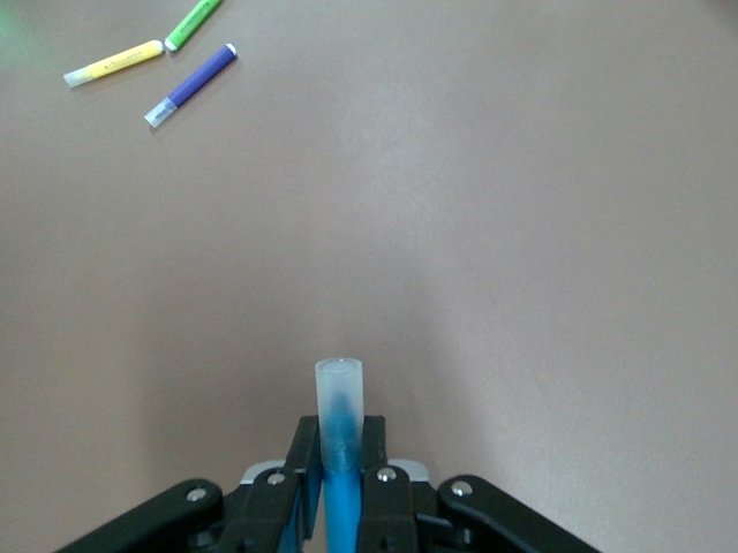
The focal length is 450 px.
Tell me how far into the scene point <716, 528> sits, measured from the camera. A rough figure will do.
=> 27 cm from the camera.
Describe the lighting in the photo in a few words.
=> Soft and dim, with diffuse shadows
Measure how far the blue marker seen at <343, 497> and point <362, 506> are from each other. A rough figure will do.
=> 5 cm
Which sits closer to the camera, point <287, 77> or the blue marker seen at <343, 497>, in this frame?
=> The blue marker seen at <343, 497> is nearer.
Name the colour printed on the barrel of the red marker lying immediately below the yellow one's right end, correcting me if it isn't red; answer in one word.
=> Purple
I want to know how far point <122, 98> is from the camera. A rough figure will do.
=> I'd say 54 cm.
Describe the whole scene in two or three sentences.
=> A black gripper at the bottom of the view holds a bright blue marker upright with its translucent cap pointing up. Three more markers, yellow, green and dark blue or purple, lie near the top left on a plain greyish-beige surface. The rest of the surface is mostly empty.
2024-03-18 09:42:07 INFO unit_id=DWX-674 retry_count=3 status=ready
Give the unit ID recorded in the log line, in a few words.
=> DWX-674
